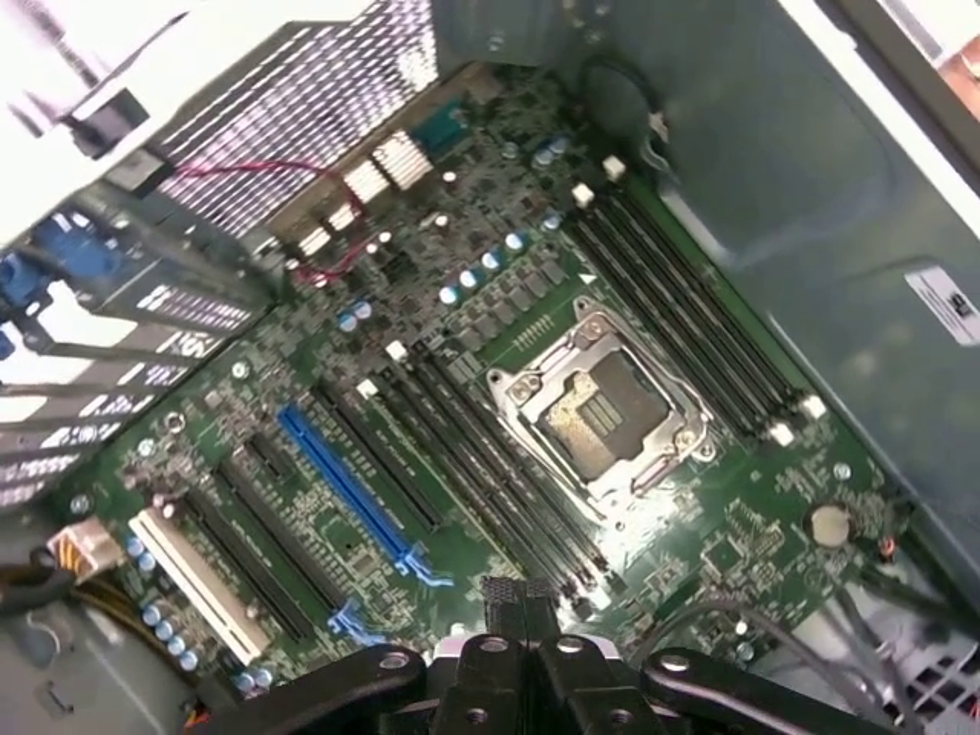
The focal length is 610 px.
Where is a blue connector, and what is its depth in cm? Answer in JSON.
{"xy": [406, 558], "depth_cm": 28.2}
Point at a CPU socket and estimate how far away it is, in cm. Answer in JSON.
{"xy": [597, 406], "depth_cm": 30.0}
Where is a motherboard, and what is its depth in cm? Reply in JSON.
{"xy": [529, 389], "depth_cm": 29.4}
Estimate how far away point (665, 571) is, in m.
0.300
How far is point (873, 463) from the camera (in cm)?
30.5
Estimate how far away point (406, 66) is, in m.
0.240
